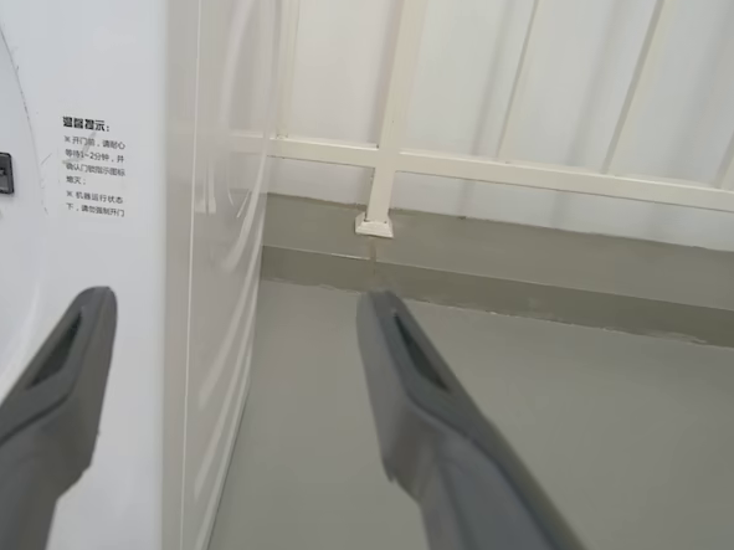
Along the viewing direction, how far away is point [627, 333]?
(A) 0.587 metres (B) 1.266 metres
(B)
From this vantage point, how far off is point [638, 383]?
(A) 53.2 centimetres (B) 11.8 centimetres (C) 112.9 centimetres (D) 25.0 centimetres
(C)
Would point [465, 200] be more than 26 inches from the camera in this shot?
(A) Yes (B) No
(A)
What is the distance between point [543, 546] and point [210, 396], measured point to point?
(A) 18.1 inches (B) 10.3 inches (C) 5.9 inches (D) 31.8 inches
(A)
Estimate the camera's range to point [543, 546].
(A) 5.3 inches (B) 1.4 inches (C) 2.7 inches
(C)
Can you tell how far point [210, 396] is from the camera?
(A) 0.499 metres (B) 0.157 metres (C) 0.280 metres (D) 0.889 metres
(A)
